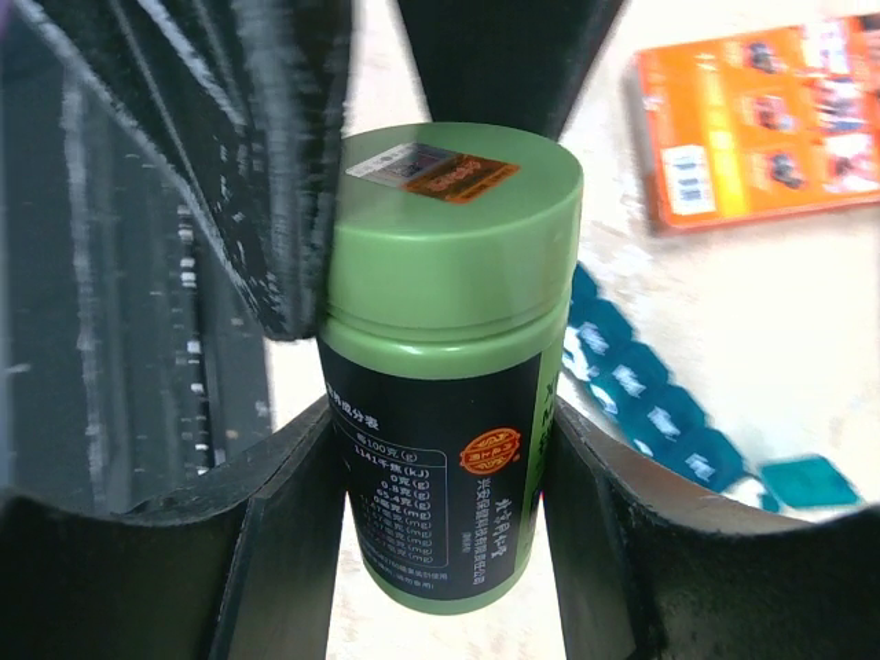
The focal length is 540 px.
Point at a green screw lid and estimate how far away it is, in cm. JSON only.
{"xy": [422, 261], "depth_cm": 7.5}
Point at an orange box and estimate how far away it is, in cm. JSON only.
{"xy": [756, 124], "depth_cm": 28.3}
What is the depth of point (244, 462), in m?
0.093
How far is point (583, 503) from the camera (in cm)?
9.9
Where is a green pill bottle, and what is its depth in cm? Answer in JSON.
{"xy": [442, 333], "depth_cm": 8.2}
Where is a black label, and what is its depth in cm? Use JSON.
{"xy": [435, 450], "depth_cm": 9.8}
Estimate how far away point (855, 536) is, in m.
0.038
